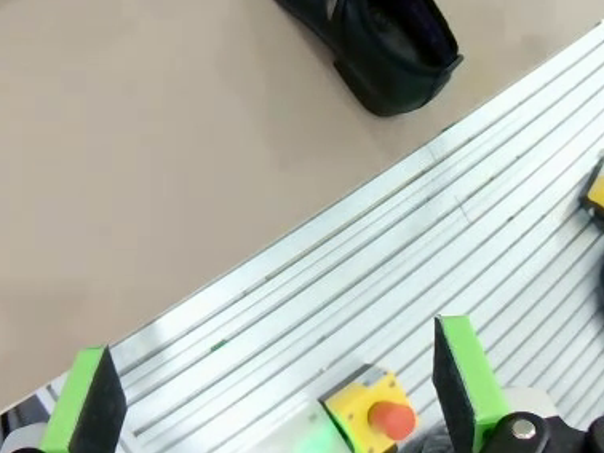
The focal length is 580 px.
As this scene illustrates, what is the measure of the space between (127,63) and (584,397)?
776 mm

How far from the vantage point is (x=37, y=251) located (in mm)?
405

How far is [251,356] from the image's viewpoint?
60.7cm

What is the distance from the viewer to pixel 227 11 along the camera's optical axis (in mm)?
476

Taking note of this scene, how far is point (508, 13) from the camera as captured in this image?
605 millimetres

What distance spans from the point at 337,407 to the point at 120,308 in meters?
0.27

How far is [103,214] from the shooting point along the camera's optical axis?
0.43 m

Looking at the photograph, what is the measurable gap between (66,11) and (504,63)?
44.8 cm

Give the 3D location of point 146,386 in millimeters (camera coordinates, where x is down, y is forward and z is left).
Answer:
(166, 564, 156)

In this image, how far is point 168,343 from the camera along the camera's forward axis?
1.892 feet

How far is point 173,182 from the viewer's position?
1.474 feet

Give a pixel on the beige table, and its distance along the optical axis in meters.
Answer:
(75, 157), 0.421 meters

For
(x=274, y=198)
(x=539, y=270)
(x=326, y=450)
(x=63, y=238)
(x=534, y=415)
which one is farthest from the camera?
(x=539, y=270)

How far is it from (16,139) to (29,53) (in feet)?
0.23

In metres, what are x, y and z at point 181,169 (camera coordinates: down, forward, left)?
(-0.044, 0.452, 0.095)

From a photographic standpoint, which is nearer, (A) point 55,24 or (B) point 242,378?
(A) point 55,24

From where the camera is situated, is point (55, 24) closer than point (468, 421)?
No

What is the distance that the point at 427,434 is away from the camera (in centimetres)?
67.9
